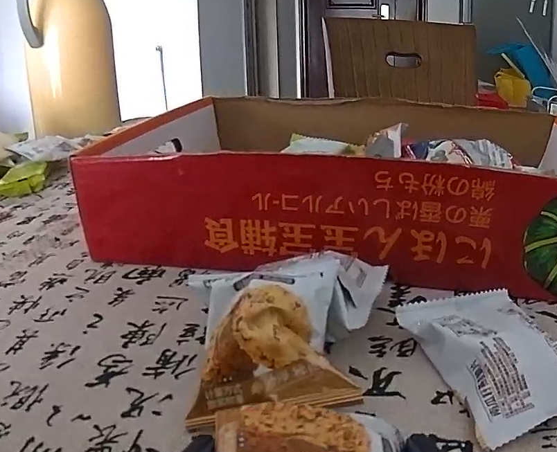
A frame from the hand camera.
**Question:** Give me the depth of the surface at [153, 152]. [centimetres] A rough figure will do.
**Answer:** It's roughly 39cm from the lens.

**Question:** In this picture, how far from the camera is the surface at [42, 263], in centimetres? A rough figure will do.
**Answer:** The depth is 33cm.

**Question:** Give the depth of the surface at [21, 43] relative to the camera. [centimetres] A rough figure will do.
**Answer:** Close to 302cm.

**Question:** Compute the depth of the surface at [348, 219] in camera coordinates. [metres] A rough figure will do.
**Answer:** Roughly 0.26m from the viewpoint.

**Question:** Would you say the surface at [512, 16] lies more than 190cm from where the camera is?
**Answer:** Yes

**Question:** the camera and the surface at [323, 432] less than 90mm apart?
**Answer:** No

